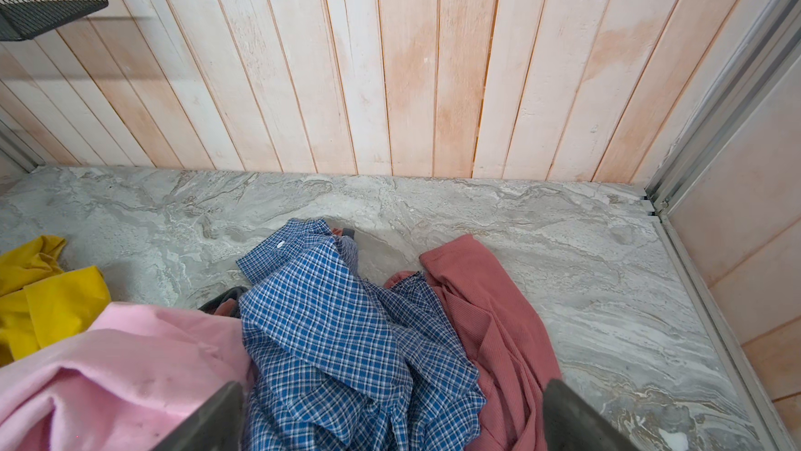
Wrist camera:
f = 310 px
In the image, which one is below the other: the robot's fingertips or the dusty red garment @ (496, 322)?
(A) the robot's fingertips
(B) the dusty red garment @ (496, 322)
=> (A)
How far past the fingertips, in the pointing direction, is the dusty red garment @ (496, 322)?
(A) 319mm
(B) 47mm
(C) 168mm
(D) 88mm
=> (C)
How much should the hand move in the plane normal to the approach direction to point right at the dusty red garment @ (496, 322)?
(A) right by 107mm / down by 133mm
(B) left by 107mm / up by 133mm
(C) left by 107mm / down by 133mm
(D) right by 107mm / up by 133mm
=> (A)
